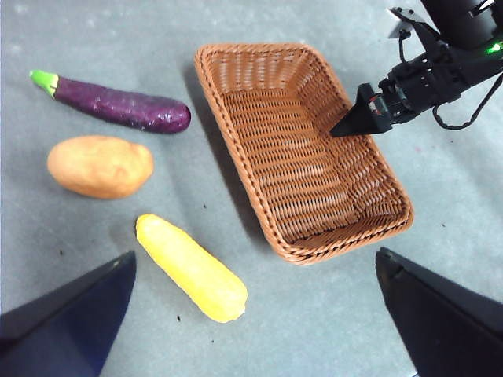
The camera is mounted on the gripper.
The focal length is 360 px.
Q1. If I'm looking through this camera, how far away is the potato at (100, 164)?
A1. 326 mm

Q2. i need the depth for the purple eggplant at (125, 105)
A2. 396 mm

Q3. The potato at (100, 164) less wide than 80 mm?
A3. yes

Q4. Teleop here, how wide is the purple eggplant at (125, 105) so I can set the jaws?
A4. 36 mm

